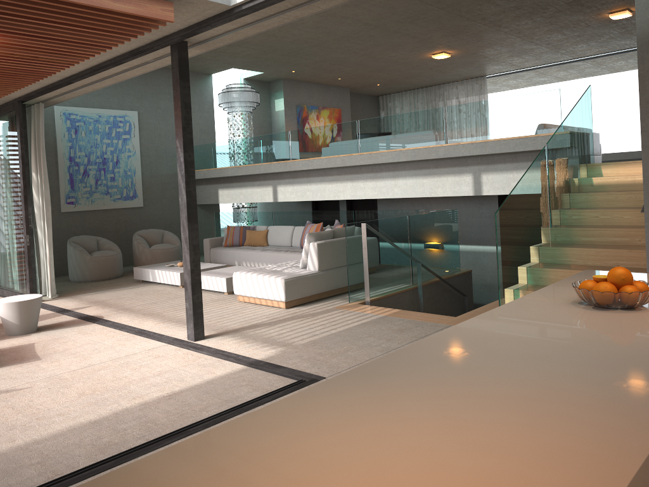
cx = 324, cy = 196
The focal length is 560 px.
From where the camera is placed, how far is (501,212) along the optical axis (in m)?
5.30

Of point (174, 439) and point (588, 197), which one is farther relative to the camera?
point (588, 197)

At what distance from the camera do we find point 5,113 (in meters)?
8.42

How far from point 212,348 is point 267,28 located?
3.02 m

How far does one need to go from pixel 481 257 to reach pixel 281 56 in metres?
5.91

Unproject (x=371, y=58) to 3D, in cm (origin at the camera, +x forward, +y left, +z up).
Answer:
(1274, -106, 313)

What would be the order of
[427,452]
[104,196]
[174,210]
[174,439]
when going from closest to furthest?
[427,452]
[174,439]
[104,196]
[174,210]

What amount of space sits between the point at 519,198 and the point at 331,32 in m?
5.95

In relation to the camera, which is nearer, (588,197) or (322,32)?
(588,197)

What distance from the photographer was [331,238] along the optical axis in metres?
7.50

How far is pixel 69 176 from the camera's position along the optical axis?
1094 cm

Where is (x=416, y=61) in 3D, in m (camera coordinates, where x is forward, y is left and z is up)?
(13.34, -2.20, 3.21)

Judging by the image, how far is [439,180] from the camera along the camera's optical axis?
8.54 meters

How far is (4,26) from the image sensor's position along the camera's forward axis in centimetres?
421

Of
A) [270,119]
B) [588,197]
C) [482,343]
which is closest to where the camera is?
[482,343]

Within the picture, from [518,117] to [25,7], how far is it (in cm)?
599

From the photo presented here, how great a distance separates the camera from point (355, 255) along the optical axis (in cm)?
702

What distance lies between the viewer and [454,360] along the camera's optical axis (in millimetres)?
1695

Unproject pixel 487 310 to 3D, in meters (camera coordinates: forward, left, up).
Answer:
(6.13, -1.79, -1.25)

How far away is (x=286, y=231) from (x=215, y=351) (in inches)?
206

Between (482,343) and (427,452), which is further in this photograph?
(482,343)

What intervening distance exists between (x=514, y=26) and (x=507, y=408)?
34.6 feet

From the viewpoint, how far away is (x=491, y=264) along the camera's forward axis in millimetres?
9823
